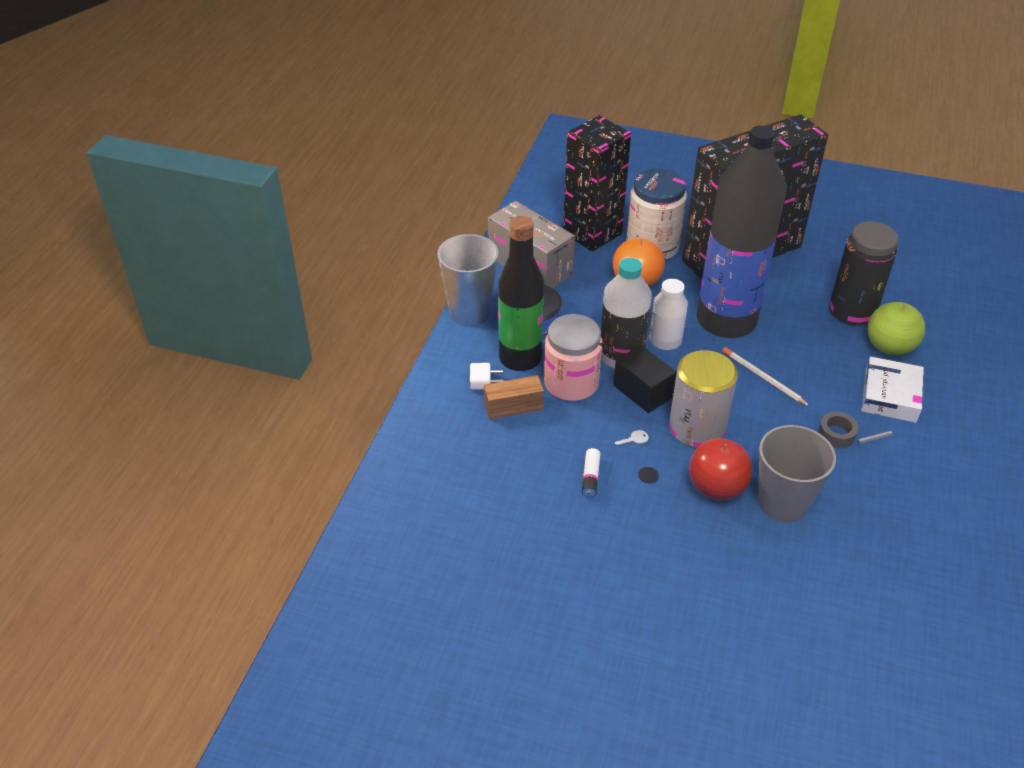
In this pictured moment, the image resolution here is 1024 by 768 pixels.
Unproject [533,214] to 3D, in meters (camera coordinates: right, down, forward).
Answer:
(0.032, -0.255, 1.609)

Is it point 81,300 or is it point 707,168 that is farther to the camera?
point 81,300

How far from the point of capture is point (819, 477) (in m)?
1.229

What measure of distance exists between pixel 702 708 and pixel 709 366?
16.51 inches

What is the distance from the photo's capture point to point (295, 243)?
3.104 metres

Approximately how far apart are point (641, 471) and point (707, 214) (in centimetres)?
42.0

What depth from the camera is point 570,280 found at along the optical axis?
1620 mm

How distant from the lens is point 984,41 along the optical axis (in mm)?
3951

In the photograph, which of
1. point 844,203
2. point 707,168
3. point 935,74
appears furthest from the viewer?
point 935,74

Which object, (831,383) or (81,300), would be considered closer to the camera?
(831,383)

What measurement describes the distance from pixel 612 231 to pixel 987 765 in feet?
3.015

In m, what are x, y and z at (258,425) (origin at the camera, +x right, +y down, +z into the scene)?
(-0.616, 0.101, 2.603)

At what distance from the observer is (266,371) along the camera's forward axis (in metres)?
2.724

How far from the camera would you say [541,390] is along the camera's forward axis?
55.36 inches

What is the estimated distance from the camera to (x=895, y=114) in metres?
3.597

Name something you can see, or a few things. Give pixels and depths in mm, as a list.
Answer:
- bottle [742,239]: 1406 mm

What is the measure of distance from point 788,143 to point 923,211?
36.6cm

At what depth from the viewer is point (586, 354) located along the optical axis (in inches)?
54.58
